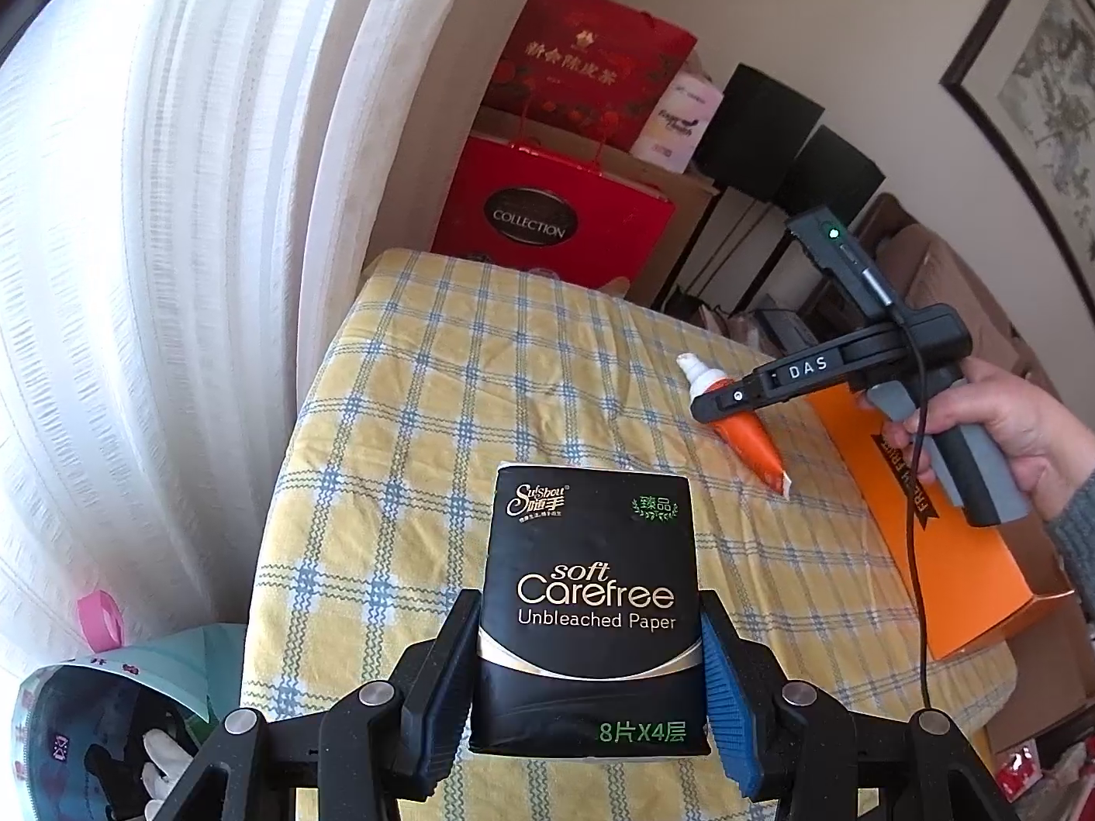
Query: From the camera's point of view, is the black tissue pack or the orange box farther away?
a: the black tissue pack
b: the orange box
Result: b
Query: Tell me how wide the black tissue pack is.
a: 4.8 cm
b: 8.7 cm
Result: a
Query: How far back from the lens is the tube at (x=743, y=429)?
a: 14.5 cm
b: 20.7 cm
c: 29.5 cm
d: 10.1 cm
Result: c
